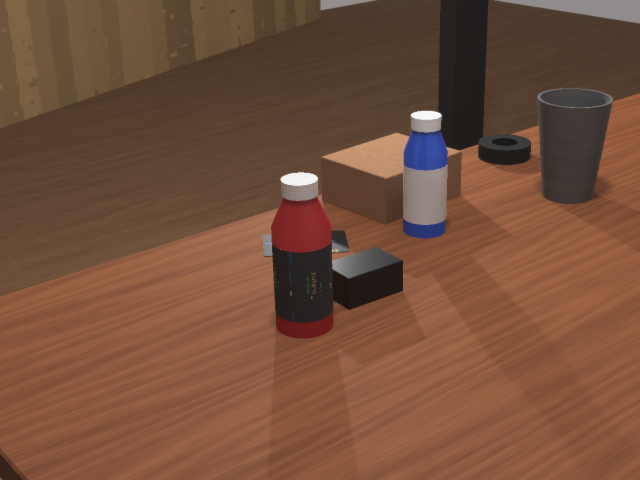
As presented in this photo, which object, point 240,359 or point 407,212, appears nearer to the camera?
point 240,359

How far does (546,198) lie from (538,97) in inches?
4.47

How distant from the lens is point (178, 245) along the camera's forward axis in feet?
3.30

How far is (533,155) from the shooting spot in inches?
48.48

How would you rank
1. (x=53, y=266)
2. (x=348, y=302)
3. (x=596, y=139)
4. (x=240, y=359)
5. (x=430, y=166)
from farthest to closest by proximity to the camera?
(x=53, y=266) > (x=596, y=139) > (x=430, y=166) > (x=348, y=302) > (x=240, y=359)

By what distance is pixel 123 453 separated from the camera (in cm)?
68.0

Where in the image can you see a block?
[366,277]

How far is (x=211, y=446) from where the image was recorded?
68.5 cm

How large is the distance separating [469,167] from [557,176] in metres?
0.15

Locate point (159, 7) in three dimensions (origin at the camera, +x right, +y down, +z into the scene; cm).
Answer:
(-81.6, -118.2, 498.7)

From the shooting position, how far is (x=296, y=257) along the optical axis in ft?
2.60

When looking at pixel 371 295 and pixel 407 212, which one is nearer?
pixel 371 295

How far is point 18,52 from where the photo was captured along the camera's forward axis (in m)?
4.27

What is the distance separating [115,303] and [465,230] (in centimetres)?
36.7

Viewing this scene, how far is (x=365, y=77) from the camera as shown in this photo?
4.90 meters

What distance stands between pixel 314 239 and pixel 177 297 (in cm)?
17.5

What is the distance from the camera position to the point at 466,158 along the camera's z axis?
1.23 metres

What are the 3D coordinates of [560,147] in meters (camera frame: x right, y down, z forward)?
(0.258, -0.099, 1.051)
